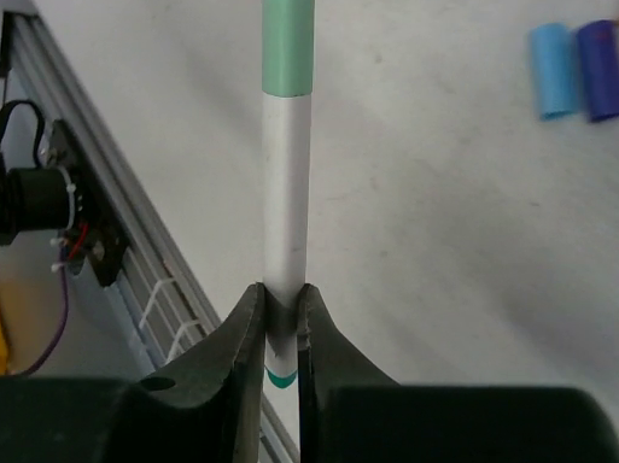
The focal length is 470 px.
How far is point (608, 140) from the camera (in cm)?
15.6
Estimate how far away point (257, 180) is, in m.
0.29
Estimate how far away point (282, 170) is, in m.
0.12
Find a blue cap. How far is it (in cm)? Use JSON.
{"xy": [603, 83], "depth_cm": 14.7}
